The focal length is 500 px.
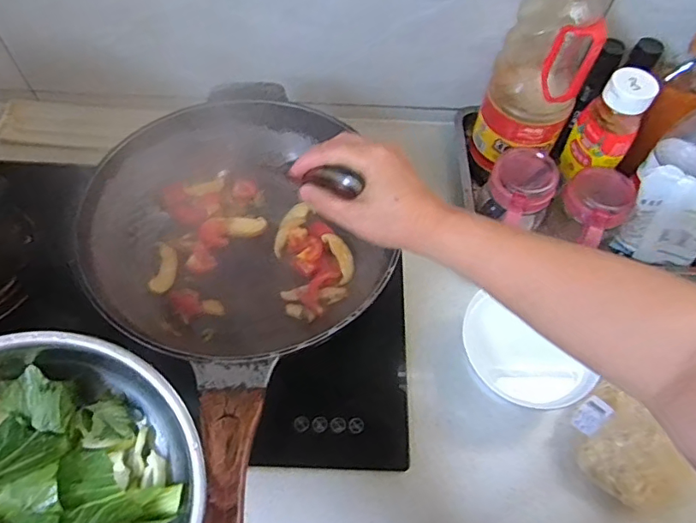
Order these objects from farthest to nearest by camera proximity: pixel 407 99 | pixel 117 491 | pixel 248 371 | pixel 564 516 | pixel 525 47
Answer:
pixel 407 99 → pixel 525 47 → pixel 564 516 → pixel 248 371 → pixel 117 491

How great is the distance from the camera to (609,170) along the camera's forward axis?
636 mm

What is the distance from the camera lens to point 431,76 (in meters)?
0.747

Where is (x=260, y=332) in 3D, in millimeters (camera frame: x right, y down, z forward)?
(-95, 76, 544)

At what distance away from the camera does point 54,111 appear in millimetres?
770

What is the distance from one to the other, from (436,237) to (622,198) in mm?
390

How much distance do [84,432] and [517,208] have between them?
1.640 ft

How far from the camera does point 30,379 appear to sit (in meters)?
0.339

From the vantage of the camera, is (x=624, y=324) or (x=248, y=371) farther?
(x=248, y=371)

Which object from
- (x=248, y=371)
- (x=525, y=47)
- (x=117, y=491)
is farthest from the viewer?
(x=525, y=47)

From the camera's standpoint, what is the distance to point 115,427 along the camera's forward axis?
1.136 feet

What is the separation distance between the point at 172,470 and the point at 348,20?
55.0 cm

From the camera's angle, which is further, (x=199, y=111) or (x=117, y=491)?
(x=199, y=111)

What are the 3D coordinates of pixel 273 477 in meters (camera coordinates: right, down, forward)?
(-0.079, 0.228, 0.530)

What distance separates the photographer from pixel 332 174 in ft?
1.249

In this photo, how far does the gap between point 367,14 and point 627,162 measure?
14.98 inches

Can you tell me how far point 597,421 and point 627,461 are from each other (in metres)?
0.046

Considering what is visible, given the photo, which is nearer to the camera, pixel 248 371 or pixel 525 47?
pixel 248 371

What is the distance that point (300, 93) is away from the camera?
737 mm

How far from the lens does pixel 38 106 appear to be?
0.773m

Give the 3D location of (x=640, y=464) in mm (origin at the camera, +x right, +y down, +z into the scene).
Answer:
(299, 207, 514)

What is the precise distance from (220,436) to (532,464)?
34.7 cm

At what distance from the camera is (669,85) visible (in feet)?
2.020
